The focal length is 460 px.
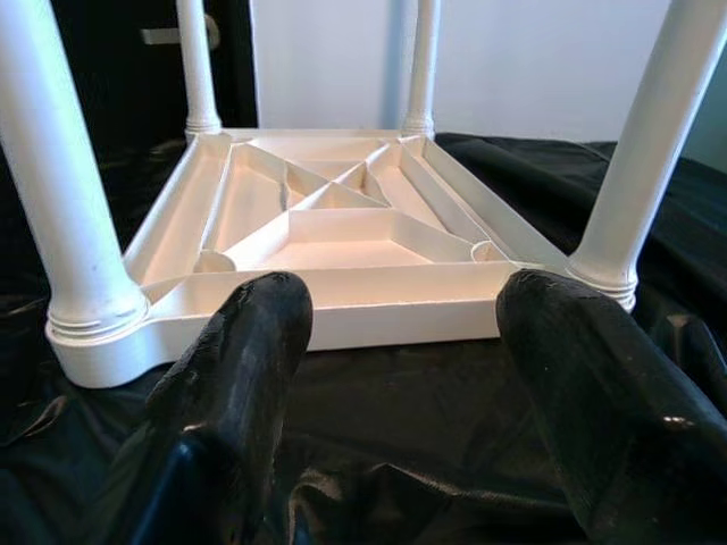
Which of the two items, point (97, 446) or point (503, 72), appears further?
point (503, 72)

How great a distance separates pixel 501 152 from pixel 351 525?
561 mm

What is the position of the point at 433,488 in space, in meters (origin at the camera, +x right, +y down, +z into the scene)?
(0.030, 0.102, 0.216)

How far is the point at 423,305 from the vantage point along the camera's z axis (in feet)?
1.001

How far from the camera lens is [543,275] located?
95 mm

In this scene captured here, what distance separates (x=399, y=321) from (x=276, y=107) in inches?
26.04

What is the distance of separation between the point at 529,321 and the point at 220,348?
5.7cm

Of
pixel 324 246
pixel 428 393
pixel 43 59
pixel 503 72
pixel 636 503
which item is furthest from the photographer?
pixel 503 72

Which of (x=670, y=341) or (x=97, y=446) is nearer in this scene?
(x=97, y=446)

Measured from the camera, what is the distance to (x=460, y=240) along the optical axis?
1.238ft

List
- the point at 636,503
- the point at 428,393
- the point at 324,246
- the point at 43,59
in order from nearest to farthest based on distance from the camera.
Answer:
1. the point at 636,503
2. the point at 43,59
3. the point at 428,393
4. the point at 324,246

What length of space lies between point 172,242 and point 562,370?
36.2cm

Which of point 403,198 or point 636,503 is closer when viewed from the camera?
point 636,503

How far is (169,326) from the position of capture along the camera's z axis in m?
0.265

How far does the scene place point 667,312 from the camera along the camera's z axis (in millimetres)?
343

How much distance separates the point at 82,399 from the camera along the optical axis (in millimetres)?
251

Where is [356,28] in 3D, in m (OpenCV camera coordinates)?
(-0.023, -0.431, 0.809)

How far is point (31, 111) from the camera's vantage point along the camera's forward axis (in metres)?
0.195

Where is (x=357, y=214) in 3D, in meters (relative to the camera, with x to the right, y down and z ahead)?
(-0.011, -0.053, 0.421)

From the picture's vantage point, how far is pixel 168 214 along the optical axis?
409 mm

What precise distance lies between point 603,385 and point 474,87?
898mm

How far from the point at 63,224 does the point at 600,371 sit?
0.794ft

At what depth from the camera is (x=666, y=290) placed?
38.2cm
